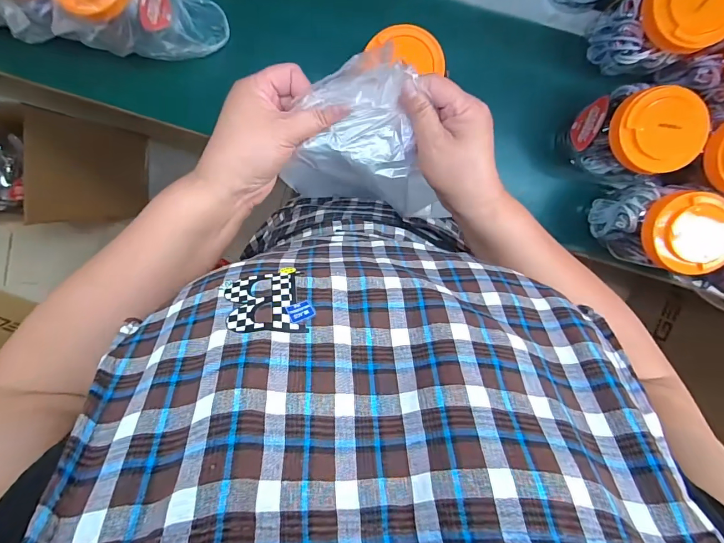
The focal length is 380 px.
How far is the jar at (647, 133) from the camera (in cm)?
47.8
